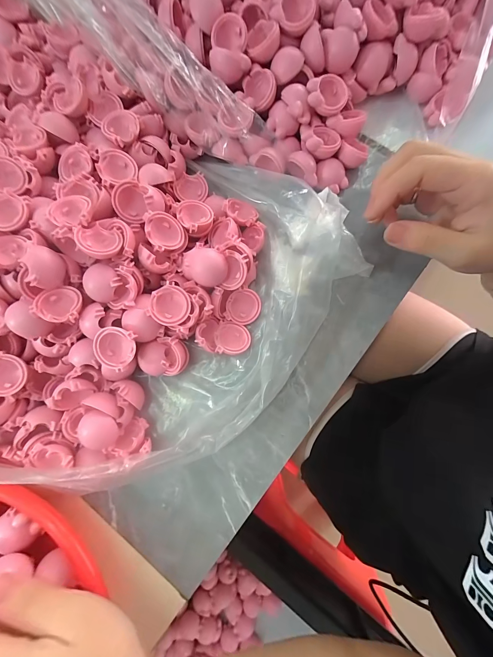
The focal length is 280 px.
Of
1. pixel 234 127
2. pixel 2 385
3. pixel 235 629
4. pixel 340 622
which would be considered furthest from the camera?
pixel 235 629

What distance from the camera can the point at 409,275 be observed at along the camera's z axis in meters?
0.242

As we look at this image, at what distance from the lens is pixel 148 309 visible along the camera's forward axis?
19.9cm

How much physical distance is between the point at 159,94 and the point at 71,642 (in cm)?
36.8

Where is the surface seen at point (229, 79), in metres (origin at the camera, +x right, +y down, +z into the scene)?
(-0.014, -0.206, 0.229)

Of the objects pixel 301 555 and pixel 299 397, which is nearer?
pixel 299 397

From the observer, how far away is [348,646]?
0.240 metres

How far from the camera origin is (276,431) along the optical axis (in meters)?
0.226

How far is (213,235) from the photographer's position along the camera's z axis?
0.243 m

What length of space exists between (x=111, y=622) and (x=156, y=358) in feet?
0.525

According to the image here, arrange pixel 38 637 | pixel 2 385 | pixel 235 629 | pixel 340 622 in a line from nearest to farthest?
pixel 38 637 < pixel 2 385 < pixel 340 622 < pixel 235 629

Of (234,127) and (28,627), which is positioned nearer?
(28,627)

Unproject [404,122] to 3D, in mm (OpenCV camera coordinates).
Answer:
(156, -203, 273)

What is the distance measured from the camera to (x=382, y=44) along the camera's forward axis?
0.774ft

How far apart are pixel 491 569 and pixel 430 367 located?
240 mm

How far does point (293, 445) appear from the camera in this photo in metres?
0.224

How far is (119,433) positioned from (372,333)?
0.219 m

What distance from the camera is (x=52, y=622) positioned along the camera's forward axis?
15.7 cm

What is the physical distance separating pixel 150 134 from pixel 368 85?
7.94 inches

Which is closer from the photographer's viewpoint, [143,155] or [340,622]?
[143,155]

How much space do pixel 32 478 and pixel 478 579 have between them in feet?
0.929

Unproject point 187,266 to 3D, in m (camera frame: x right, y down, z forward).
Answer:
(-0.046, -0.048, 0.214)

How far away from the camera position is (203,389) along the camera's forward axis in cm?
23.2
